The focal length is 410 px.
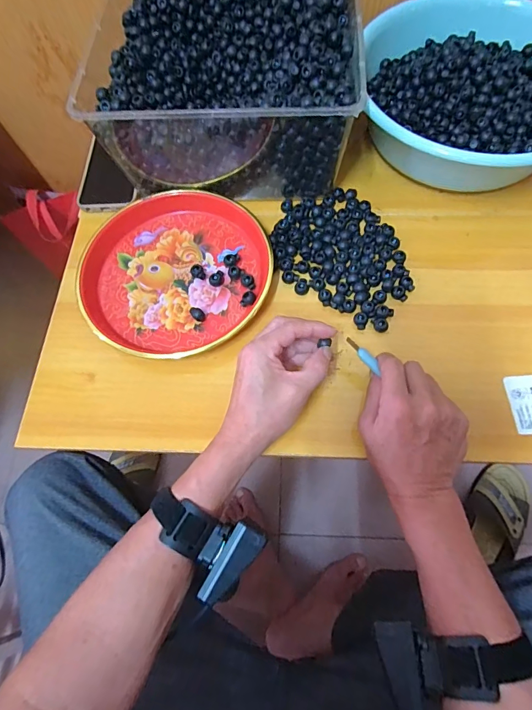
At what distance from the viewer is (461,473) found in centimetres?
83.3

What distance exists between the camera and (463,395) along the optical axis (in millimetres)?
416

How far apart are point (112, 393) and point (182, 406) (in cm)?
7.7

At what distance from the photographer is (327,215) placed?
0.49m

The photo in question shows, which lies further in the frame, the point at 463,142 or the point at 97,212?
the point at 97,212

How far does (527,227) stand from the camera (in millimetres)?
466

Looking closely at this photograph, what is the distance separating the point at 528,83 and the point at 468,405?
0.39 meters

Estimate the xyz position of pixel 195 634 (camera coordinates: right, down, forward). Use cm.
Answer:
(-7.5, 29.7, 45.0)

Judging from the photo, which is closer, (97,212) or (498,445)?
(498,445)

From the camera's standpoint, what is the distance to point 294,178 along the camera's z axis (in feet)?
1.55

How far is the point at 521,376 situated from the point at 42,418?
49.6 cm

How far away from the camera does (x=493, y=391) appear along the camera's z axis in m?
0.41

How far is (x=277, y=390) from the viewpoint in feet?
1.18

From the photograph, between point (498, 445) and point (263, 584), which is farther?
point (263, 584)

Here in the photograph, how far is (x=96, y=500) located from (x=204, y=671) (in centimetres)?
22.3

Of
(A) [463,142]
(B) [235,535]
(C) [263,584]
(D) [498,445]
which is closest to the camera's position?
(B) [235,535]

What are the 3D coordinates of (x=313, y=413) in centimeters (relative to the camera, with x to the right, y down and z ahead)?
(5.0, 6.0, 42.4)

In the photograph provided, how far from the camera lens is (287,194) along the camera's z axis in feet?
1.64

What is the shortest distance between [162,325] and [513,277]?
39.7 centimetres

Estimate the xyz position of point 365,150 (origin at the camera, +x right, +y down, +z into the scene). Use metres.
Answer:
(0.132, -0.273, 0.522)

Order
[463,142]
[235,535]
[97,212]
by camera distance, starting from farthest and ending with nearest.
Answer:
[97,212] → [463,142] → [235,535]

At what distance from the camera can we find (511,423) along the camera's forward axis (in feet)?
1.31

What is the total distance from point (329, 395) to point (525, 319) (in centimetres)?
22.7
